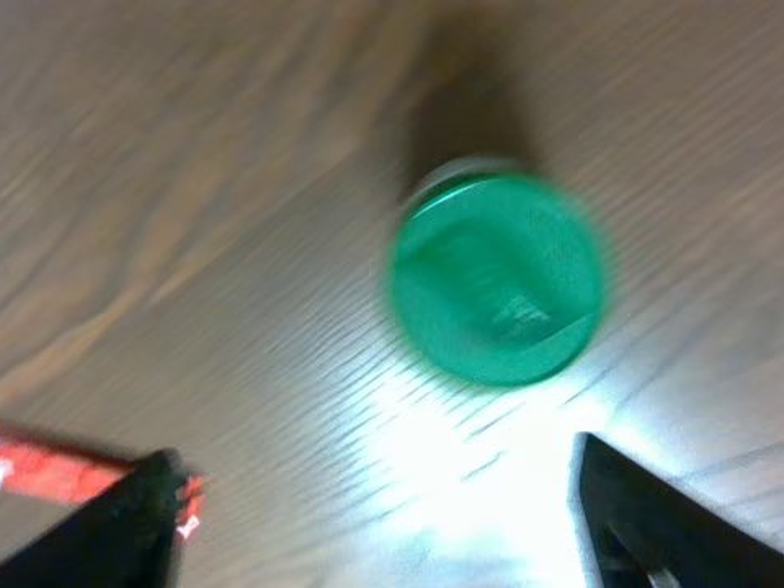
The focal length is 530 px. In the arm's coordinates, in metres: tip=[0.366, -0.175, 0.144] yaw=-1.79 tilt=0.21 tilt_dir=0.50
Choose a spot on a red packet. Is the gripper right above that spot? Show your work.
Red packet: pixel (0, 459)
Spot straight below the gripper: (398, 343)
Offset right in the image ~ -0.243 m
Offset up in the image ~ -0.122 m
Image right, in the arm's axes = (cos(yaw), sin(yaw)) = (cos(-1.79), sin(-1.79)) = (-0.217, -0.976)
Image up, in the arm's axes = (-sin(yaw), cos(yaw)) = (0.976, -0.217)
Move = offset right * image right + offset up * image up = -0.243 * (-0.217, -0.976) + (-0.122) * (0.976, -0.217) = (-0.066, 0.264) m
Goal = tip + move = (0.366, -0.175) + (-0.066, 0.264) = (0.300, 0.089) m
Length of the move = sqrt((-0.066)**2 + 0.264**2) = 0.272 m
Lined up (within 0.02 m)? 0.272 >= 0.02, so no
